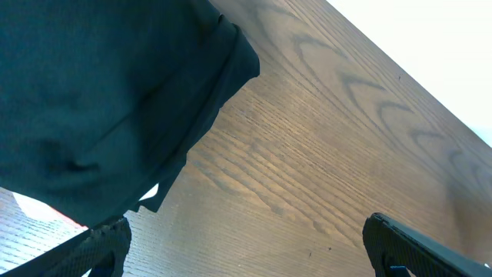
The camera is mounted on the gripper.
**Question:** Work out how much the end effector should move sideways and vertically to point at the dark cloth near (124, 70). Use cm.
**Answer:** left 9.7, up 3.5

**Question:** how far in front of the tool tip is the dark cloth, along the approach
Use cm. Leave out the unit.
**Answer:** 12.9

